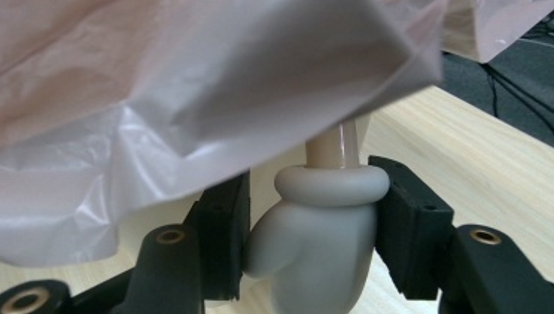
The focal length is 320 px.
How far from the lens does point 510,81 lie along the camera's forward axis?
141.7 centimetres

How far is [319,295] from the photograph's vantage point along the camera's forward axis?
0.09 metres

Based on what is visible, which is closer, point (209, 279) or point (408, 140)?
point (209, 279)

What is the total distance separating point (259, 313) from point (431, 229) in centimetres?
21.3

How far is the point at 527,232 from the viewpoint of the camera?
283 millimetres

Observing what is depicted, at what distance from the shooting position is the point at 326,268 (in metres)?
0.08

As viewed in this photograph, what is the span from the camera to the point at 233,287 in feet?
0.26

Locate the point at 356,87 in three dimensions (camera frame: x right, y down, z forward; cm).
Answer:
(2.0, -1.8, 8.2)

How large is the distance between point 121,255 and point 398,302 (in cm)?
24.0

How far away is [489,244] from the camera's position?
0.215 ft

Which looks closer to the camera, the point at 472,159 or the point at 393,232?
the point at 393,232

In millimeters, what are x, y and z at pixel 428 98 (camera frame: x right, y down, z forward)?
(193, -74, 410)

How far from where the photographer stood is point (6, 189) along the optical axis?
88mm

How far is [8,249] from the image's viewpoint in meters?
0.09

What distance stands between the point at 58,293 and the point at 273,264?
0.156 feet

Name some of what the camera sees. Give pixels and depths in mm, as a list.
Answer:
- white mitten-shaped knob (316, 268): 85 mm
- beige stem (334, 146): 90 mm

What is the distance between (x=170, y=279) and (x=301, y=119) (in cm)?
4.7
